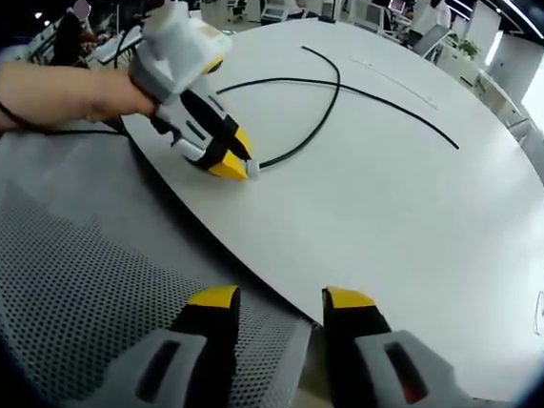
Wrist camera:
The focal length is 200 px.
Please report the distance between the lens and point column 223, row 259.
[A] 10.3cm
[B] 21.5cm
B
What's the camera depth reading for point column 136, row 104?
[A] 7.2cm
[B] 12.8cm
B
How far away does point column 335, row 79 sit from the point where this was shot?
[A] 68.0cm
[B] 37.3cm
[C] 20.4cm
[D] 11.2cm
B
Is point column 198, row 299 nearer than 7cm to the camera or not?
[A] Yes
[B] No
B
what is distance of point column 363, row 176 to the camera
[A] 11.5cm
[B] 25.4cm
B
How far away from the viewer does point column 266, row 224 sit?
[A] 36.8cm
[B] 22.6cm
B
